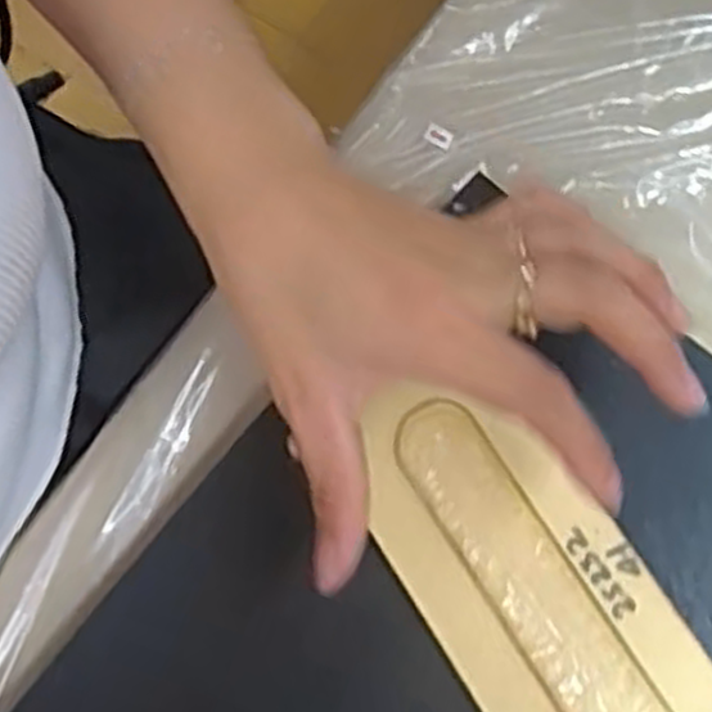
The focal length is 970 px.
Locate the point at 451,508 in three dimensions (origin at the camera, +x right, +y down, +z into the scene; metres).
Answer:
(0.035, 0.050, 0.353)

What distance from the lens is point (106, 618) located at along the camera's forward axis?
1.264ft

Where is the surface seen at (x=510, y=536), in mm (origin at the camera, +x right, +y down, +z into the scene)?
(55, 60, 349)

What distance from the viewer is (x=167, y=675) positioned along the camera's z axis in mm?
377

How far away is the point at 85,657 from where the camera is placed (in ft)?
1.25

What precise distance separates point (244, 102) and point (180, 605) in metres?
0.18

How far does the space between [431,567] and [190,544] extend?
9.1 centimetres

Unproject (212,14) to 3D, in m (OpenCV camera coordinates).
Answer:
(-0.050, -0.119, 0.334)

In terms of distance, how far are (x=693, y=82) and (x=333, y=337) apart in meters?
0.20

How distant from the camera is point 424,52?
409 mm

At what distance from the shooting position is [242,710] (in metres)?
0.37

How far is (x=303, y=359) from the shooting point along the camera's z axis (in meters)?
0.30

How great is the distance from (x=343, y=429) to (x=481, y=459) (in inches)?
2.80

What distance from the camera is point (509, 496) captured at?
1.149 ft

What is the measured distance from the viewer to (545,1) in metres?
0.41

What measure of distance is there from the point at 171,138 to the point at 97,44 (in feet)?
0.15

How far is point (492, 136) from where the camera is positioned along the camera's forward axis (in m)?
0.39
